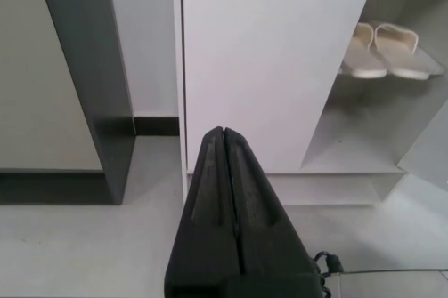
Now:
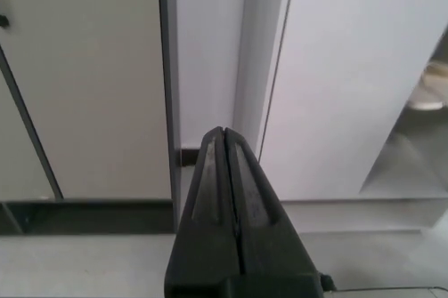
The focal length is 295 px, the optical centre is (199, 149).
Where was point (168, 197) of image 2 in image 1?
[99, 167]
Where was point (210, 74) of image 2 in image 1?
[153, 37]
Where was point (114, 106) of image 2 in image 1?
[13, 72]
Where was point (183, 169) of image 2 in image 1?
[138, 139]
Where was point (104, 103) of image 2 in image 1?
[2, 69]
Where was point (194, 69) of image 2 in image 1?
[135, 32]
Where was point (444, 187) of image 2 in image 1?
[394, 161]
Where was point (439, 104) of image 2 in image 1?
[382, 72]
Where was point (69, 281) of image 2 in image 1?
[5, 251]
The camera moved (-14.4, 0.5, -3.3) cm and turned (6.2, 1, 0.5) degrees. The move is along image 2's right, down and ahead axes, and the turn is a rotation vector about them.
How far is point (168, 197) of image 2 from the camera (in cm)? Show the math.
In image 1: (99, 167)
Lens distortion: small
With the camera's turn undone = (99, 167) rotated by (-6.2, -1, -0.5) degrees = (92, 201)
Shift in x = 92 - 168 = -76 px
Pixels from centre = 92 - 199 = -107 px
Depth = (focal length · move right - pixels from centre · move ahead) / shift = (295 · (-14.4) - (-107) · (-3.3)) / (-76) = (-4248 - 353.1) / (-76) = -4601.1 / (-76) = 60.5 cm
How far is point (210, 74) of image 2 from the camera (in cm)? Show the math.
In image 1: (153, 37)
Lens distortion: small
With the camera's turn undone = (153, 37) rotated by (-6.2, -1, -0.5) degrees = (149, 72)
Shift in x = 149 - 210 = -61 px
Pixels from centre = 149 - 199 = -50 px
Depth = (focal length · move right - pixels from centre · move ahead) / shift = (295 · (-14.4) - (-50) · (-3.3)) / (-61) = (-4248 - 165) / (-61) = -4413 / (-61) = 72.3 cm
